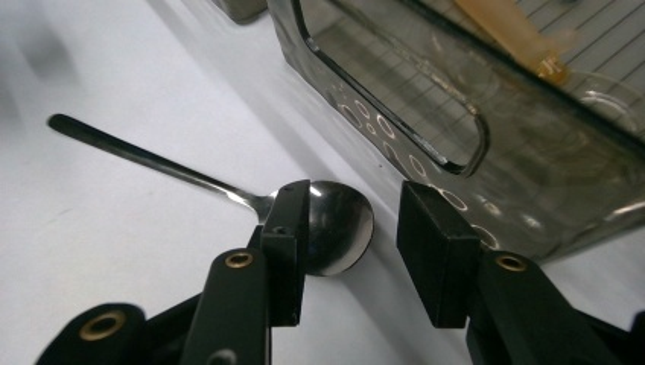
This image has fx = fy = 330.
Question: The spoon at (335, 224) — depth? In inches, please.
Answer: 3.9

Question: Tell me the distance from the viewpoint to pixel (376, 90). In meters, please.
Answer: 0.157

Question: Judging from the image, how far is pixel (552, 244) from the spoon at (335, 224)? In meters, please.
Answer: 0.057

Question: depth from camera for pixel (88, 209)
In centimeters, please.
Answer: 15.2

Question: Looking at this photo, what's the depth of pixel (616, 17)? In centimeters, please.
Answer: 15.6

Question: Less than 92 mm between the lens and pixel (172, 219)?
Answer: No.

